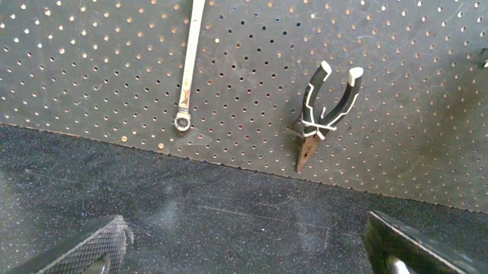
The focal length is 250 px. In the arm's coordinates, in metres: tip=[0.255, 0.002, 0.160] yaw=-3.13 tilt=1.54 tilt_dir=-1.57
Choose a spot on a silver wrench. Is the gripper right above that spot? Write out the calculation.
Silver wrench: at (181, 120)
Going straight down, the gripper lands: below the picture
Gap right in the picture ~ -0.076 m
Gap up in the picture ~ 0.239 m
Picture right, in the arm's axes = (cos(yaw), sin(yaw)) = (cos(-3.13), sin(-3.13)) = (-1.000, -0.012)
Picture up, in the arm's axes = (-sin(yaw), cos(yaw)) = (0.012, -1.000)
Move = gap right * picture right + gap up * picture up = -0.076 * (-1.000, -0.012) + 0.239 * (0.012, -1.000) = (0.079, -0.238) m
Target = tip + move = (0.255, 0.002) + (0.079, -0.238) = (0.334, -0.236) m
Distance to move = sqrt(0.079**2 + (-0.238)**2) = 0.251 m
Lined up (within 0.02 m)? 0.251 >= 0.02, so no
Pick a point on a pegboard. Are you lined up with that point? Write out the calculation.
Pegboard: at (92, 59)
Going straight down, the gripper lands: below the picture
Gap right in the picture ~ -0.197 m
Gap up in the picture ~ 0.236 m
Picture right, in the arm's axes = (cos(yaw), sin(yaw)) = (cos(-3.13), sin(-3.13)) = (-1.000, -0.012)
Picture up, in the arm's axes = (-sin(yaw), cos(yaw)) = (0.012, -1.000)
Move = gap right * picture right + gap up * picture up = -0.197 * (-1.000, -0.012) + 0.236 * (0.012, -1.000) = (0.200, -0.234) m
Target = tip + move = (0.255, 0.002) + (0.200, -0.234) = (0.455, -0.232) m
Distance to move = sqrt(0.200**2 + (-0.234)**2) = 0.308 m
Lined up (within 0.02 m)? 0.308 >= 0.02, so no
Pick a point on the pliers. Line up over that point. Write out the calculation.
Pliers: at (316, 129)
Going straight down, the gripper lands: below the picture
Gap right in the picture ~ 0.097 m
Gap up in the picture ~ 0.216 m
Picture right, in the arm's axes = (cos(yaw), sin(yaw)) = (cos(-3.13), sin(-3.13)) = (-1.000, -0.012)
Picture up, in the arm's axes = (-sin(yaw), cos(yaw)) = (0.012, -1.000)
Move = gap right * picture right + gap up * picture up = 0.097 * (-1.000, -0.012) + 0.216 * (0.012, -1.000) = (-0.094, -0.217) m
Target = tip + move = (0.255, 0.002) + (-0.094, -0.217) = (0.161, -0.215) m
Distance to move = sqrt((-0.094)**2 + (-0.217)**2) = 0.236 m
Lined up to begin with (within 0.02 m)? 0.236 >= 0.02, so no
